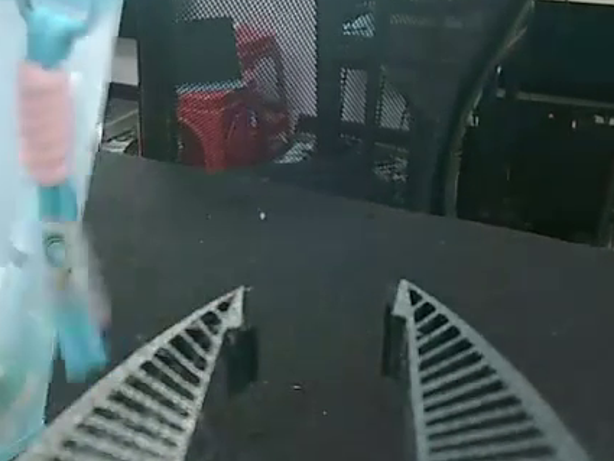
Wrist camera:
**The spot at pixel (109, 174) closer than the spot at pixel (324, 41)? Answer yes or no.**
Yes.

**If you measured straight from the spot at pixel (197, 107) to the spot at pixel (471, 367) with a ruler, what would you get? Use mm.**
624 mm.

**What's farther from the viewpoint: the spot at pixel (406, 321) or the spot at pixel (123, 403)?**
The spot at pixel (406, 321).

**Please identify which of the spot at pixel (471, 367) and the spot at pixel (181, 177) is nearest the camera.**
The spot at pixel (471, 367).

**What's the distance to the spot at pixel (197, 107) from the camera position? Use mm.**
704 mm.

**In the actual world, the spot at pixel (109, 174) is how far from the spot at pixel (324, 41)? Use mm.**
268 mm.

